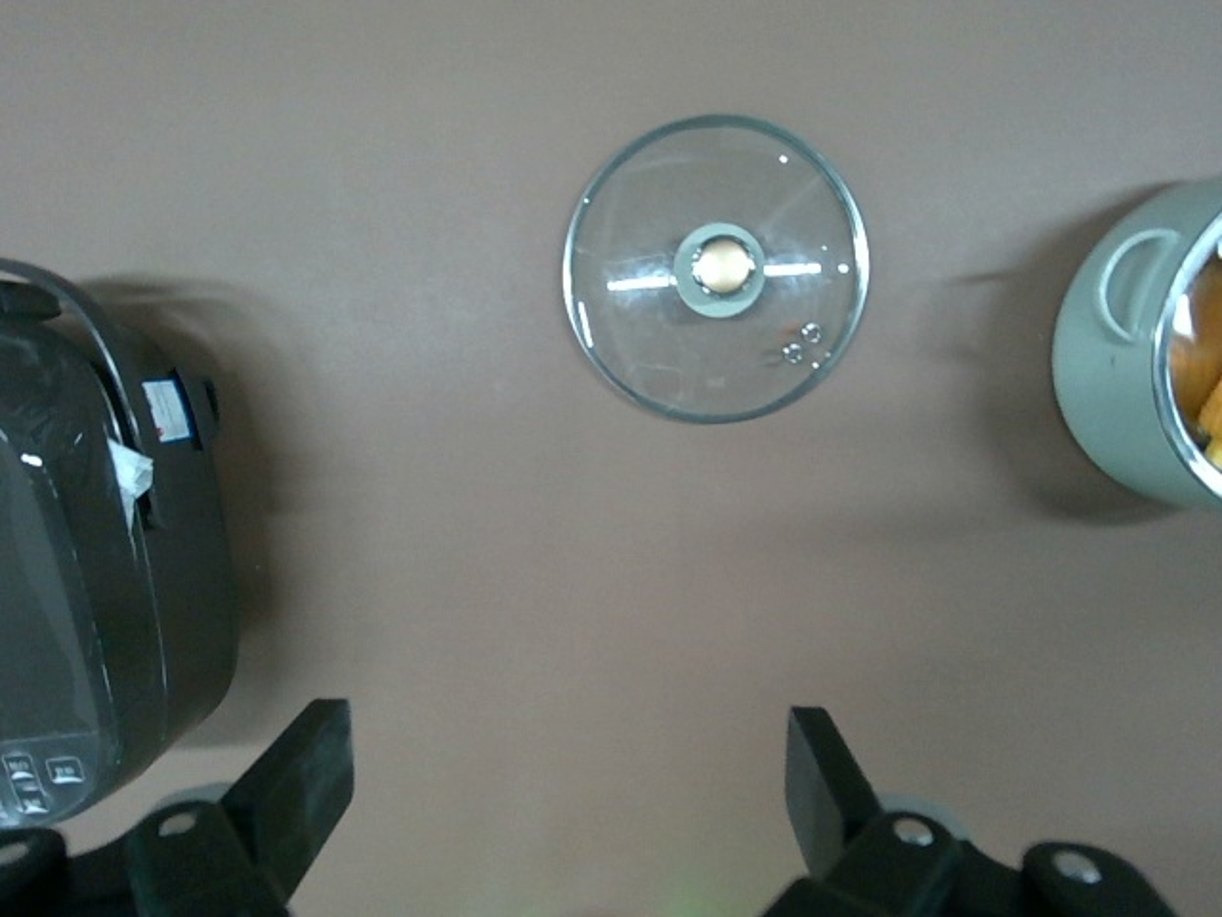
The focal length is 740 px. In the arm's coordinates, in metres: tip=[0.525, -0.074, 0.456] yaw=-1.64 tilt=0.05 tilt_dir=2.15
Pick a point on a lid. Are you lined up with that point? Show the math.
Lid: pixel (718, 258)
Where the gripper would land: (625, 477)
Offset right in the image ≈ 0.074 m
Offset up in the image ≈ 0.168 m
Image right, in the arm's axes = (cos(yaw), sin(yaw)) = (cos(-1.64), sin(-1.64)) = (-0.069, -0.998)
Image up, in the arm's axes = (-sin(yaw), cos(yaw)) = (0.998, -0.069)
Move = offset right * image right + offset up * image up = 0.074 * (-0.069, -0.998) + 0.168 * (0.998, -0.069) = (0.163, -0.085) m
New position = tip + move = (0.525, -0.074) + (0.163, -0.085) = (0.688, -0.159) m
Distance to move = sqrt(0.163^2 + (-0.085)^2) = 0.184 m
Lined up (within 0.02 m)? 0.184 >= 0.02, so no
